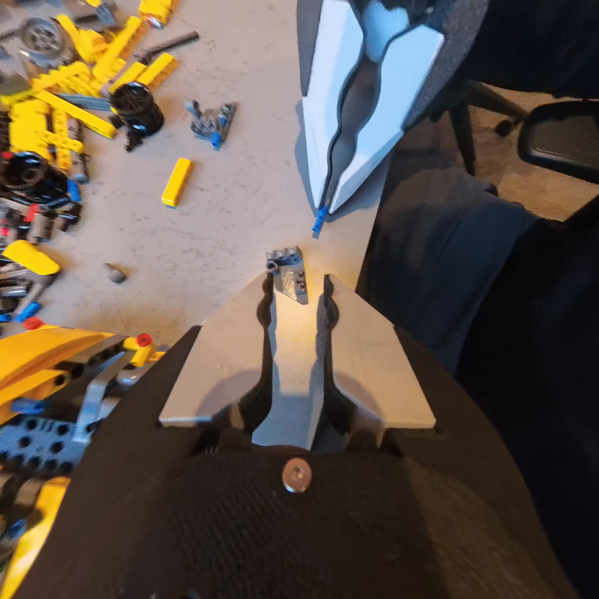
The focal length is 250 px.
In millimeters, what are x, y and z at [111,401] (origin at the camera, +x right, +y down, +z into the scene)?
(-92, 50, 124)

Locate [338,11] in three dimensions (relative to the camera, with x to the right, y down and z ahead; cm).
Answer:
(2.0, -14.7, 12.8)

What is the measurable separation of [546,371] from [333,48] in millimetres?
246

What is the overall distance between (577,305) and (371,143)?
0.588ft

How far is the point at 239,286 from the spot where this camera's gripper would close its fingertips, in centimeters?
5.1

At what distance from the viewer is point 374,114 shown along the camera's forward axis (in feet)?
0.475

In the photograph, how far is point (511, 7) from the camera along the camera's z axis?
185 mm

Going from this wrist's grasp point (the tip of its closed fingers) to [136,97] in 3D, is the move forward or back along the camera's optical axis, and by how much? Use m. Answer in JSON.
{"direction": "forward", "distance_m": 0.039}

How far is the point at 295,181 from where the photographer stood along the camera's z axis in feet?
0.652

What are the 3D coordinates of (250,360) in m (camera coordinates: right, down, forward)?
(-0.015, 0.019, 0.080)

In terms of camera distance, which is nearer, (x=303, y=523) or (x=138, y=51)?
(x=303, y=523)

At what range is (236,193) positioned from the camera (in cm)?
19.5

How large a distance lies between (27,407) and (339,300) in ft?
0.407

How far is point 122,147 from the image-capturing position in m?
0.202

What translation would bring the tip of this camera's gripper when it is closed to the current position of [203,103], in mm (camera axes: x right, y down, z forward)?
(-81, -151, 61)

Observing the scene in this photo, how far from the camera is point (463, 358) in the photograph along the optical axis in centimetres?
24.1

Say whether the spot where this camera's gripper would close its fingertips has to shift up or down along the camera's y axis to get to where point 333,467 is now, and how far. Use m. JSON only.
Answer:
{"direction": "down", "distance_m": 0.049}

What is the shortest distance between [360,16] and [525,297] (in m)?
0.231

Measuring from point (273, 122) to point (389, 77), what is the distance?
4.18 inches

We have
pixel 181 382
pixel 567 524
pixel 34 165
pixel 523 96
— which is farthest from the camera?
pixel 523 96

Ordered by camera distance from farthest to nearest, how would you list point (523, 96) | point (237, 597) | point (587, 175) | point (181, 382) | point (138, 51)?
1. point (523, 96)
2. point (587, 175)
3. point (138, 51)
4. point (181, 382)
5. point (237, 597)

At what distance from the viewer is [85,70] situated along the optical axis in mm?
209

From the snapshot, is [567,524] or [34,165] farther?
[34,165]

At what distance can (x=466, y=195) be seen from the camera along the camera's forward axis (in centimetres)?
29.2

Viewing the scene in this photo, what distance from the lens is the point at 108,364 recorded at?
140 mm

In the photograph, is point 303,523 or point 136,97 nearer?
point 303,523

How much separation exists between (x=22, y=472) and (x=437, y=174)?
1.381ft
